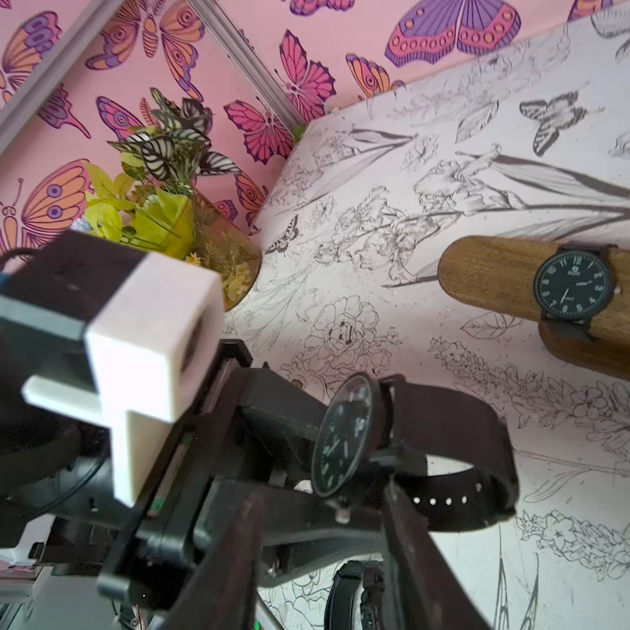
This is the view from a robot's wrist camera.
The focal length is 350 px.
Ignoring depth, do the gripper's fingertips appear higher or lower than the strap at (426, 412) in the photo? lower
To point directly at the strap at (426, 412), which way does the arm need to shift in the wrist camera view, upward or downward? up
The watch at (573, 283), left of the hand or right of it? right
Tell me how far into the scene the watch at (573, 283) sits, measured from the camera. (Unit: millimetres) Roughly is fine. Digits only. 212
